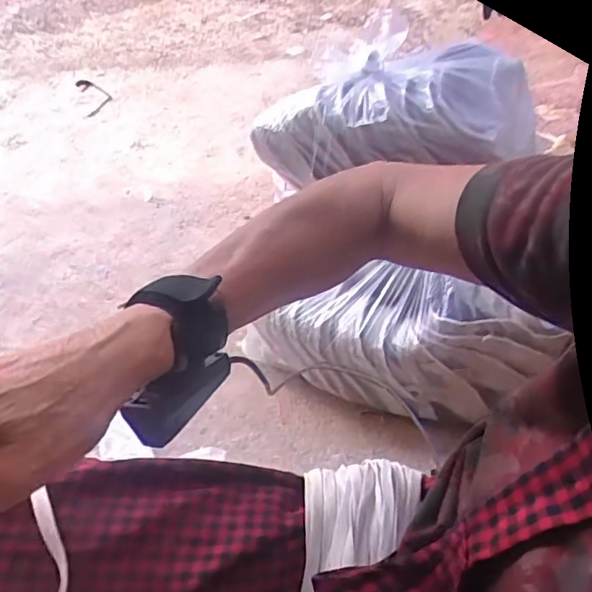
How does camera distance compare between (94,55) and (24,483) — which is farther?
(94,55)

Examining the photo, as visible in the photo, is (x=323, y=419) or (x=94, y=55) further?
(x=94, y=55)

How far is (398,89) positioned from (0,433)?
74.2 cm

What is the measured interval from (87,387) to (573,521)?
221 millimetres

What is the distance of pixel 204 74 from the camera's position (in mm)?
2258

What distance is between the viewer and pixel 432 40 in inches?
89.27

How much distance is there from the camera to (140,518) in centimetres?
34.1

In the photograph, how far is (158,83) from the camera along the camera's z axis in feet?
7.27

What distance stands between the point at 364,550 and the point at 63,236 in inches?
53.56

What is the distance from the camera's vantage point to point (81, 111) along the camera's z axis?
2.13 metres

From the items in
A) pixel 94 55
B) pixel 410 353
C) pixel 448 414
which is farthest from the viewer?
pixel 94 55

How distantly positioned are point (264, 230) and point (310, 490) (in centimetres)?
18.1

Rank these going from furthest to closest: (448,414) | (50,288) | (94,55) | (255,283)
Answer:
(94,55)
(50,288)
(448,414)
(255,283)

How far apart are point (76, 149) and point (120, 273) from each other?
0.77 m

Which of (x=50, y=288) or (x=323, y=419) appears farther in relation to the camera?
(x=50, y=288)

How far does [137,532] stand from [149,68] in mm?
2311

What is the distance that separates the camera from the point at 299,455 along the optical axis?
91.3 cm

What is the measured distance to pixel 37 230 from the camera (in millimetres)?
1561

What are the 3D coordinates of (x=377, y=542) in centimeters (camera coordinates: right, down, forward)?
(5.1, 15.2, 35.4)

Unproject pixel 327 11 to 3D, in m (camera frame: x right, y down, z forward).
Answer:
(0.146, -1.321, 2.653)

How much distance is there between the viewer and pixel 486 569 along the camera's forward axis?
0.858ft

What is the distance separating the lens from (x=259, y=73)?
7.247 feet

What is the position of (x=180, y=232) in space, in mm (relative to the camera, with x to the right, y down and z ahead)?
(-297, -162, 1467)
